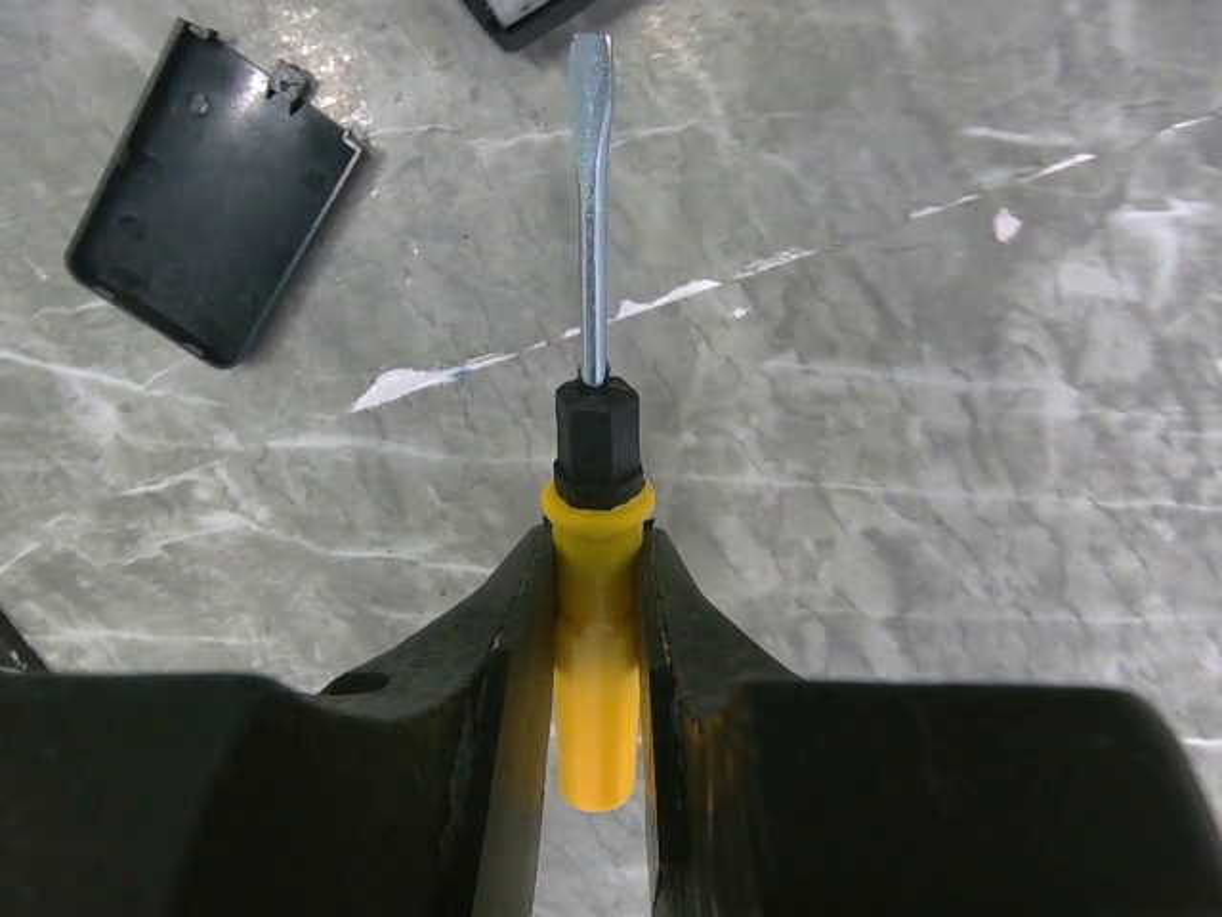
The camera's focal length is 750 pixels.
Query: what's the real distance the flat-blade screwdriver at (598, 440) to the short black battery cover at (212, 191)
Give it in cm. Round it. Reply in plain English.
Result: approx 10 cm
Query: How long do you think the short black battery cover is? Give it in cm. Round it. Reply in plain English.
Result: 6 cm end to end.
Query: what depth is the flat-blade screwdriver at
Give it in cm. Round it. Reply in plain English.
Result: The flat-blade screwdriver sits about 12 cm away.
